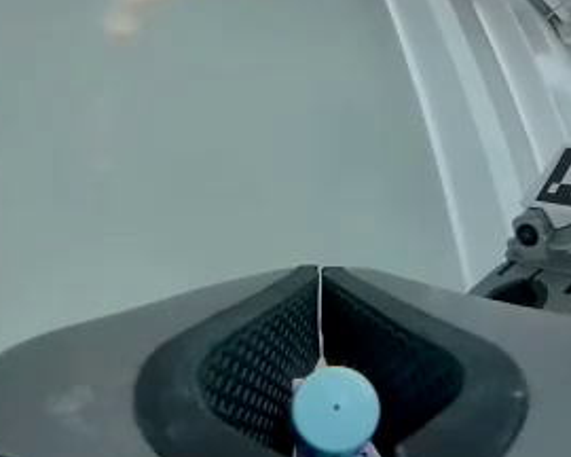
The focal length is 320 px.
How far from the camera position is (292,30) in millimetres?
707

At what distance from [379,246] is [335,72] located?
1.521 feet

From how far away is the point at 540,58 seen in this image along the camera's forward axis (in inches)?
67.13

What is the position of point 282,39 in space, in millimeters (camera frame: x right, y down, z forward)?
(-14, -459, 688)

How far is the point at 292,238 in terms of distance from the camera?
26.32 inches

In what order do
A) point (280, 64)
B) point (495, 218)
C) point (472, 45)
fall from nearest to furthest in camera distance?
point (280, 64) < point (495, 218) < point (472, 45)

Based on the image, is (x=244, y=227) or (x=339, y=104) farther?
(x=339, y=104)

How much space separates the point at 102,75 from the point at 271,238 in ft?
1.455

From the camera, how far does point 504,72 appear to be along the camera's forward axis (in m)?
1.376

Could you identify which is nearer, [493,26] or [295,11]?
[295,11]

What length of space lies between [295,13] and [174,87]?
0.418 metres

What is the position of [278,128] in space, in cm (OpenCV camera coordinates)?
(-1.8, -21.3, 66.6)

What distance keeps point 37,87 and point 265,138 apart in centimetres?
44.5

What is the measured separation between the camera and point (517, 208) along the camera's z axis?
0.864 meters

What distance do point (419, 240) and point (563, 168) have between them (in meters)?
0.676

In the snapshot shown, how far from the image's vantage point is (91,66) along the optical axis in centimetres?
48.6

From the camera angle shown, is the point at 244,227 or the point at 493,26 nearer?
the point at 244,227

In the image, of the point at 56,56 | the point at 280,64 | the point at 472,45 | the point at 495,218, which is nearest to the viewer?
the point at 56,56

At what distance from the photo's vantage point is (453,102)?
33.47 inches

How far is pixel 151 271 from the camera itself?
53.7 centimetres

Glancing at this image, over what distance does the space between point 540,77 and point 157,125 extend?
1.826 metres

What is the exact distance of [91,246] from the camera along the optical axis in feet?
1.619

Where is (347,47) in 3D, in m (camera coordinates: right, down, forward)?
(0.179, -0.510, 0.798)
